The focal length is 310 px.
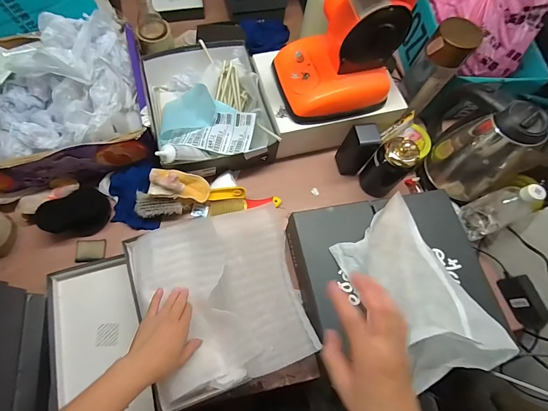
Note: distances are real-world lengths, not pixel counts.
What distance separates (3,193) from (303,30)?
32.40 inches

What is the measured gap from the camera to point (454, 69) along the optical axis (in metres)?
0.687

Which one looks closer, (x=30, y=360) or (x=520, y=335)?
(x=30, y=360)

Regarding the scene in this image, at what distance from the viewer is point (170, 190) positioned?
1.948 feet

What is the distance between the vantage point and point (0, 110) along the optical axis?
1.939ft

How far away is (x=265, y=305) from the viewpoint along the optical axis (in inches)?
20.67

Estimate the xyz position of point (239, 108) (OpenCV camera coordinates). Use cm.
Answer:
(-8.5, -23.3, 73.6)

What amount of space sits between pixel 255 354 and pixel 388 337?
249 mm

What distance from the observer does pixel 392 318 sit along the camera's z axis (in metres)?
0.328

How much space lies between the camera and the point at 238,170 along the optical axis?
713 millimetres

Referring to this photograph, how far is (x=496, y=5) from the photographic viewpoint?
702mm

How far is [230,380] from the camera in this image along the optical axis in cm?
50.0

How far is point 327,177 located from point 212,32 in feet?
1.585

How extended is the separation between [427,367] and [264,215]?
338mm

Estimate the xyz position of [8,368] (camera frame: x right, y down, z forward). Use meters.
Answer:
(-0.400, 0.246, 0.425)

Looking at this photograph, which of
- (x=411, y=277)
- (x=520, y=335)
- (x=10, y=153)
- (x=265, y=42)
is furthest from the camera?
(x=265, y=42)

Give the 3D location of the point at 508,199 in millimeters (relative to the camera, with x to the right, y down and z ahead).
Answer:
(425, -10, 609)

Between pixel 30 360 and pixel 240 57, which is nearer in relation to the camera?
pixel 30 360

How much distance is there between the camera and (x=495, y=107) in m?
0.594

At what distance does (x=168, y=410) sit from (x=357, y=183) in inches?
23.18

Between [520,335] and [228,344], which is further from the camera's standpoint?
[520,335]

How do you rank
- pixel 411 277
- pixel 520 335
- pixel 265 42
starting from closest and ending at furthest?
pixel 411 277 → pixel 520 335 → pixel 265 42

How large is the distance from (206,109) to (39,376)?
0.598 metres
